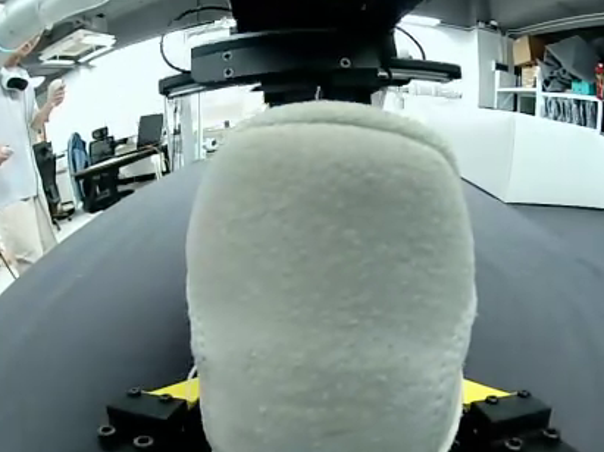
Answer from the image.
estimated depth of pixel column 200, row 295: 6 cm
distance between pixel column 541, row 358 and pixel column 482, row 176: 41 cm
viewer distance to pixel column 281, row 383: 5 cm
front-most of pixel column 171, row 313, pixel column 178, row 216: Pixel column 171, row 313
